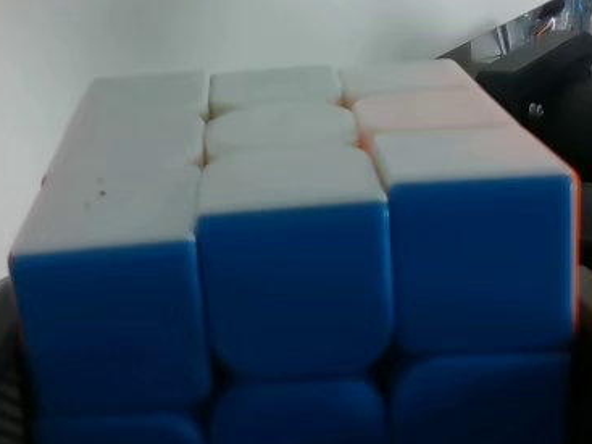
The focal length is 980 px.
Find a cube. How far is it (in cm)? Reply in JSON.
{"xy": [291, 226], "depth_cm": 10.2}
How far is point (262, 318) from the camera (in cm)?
10.4
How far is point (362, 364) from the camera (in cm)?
10.6
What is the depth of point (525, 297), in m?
0.10
